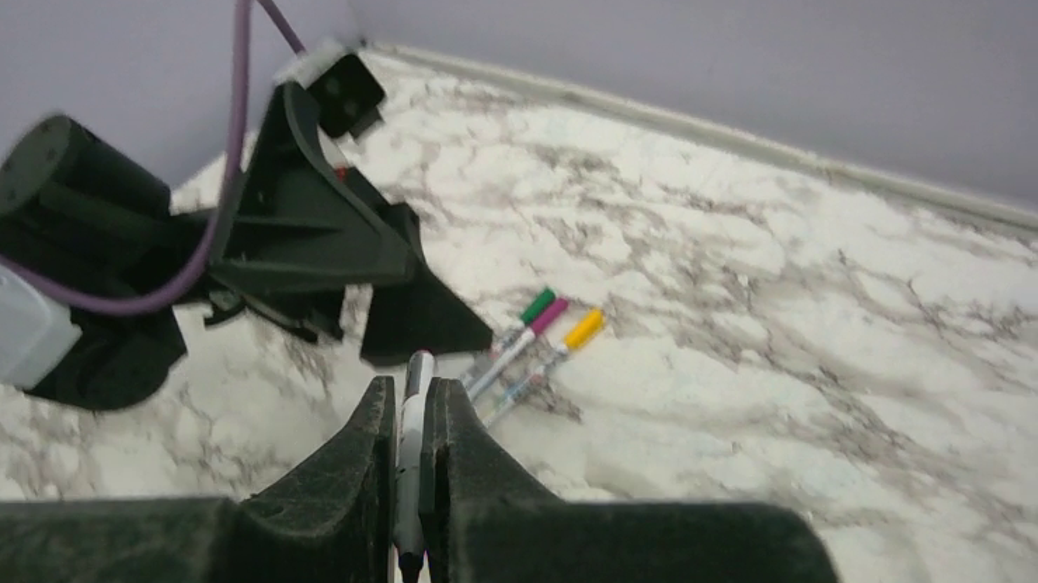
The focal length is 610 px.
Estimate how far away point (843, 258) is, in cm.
48.9
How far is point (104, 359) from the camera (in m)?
0.325
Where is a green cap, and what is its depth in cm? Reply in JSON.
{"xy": [544, 299], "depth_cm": 50.4}
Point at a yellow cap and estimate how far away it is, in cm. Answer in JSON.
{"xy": [589, 324], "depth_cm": 48.3}
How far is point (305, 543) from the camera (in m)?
0.043
